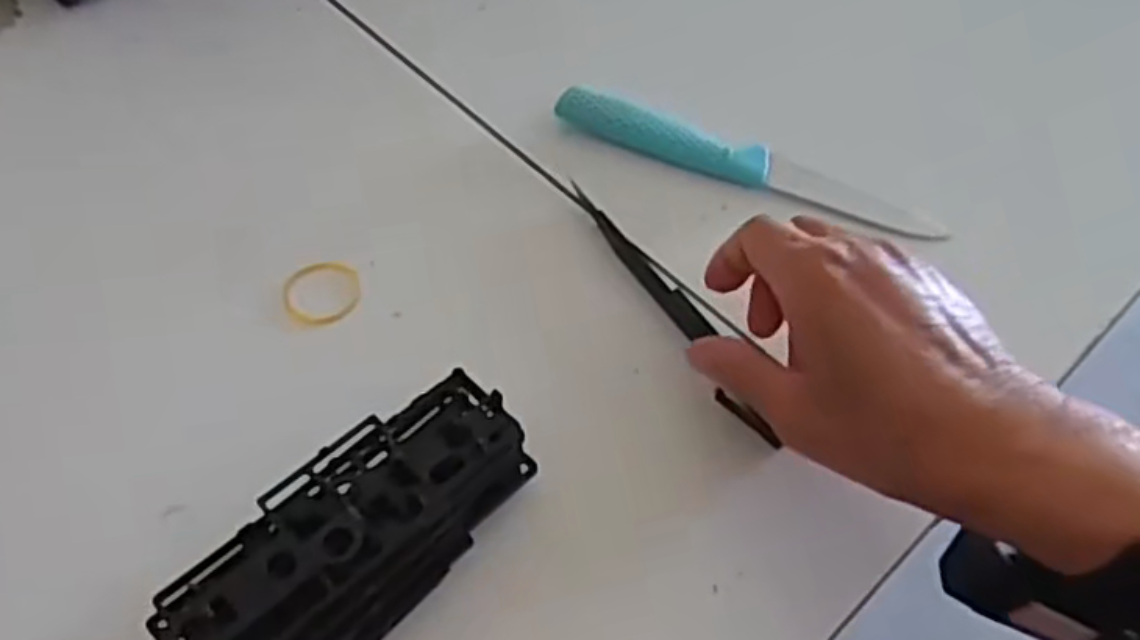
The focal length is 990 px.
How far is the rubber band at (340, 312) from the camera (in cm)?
40.7
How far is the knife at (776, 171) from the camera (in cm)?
45.4
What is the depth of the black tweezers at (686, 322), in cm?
40.9
